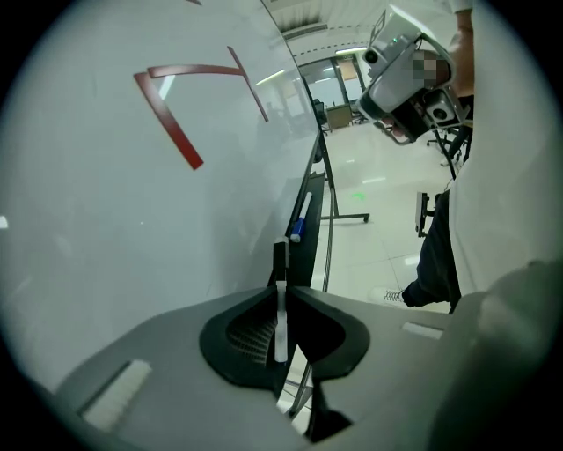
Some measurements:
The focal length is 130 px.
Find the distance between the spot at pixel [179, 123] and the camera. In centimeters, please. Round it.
Roughly 6 centimeters from the viewpoint.
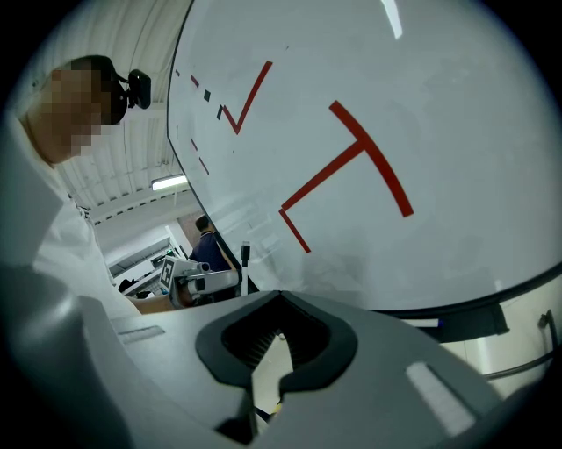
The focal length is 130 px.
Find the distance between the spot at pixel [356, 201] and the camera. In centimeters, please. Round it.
Roughly 12 centimeters from the viewpoint.
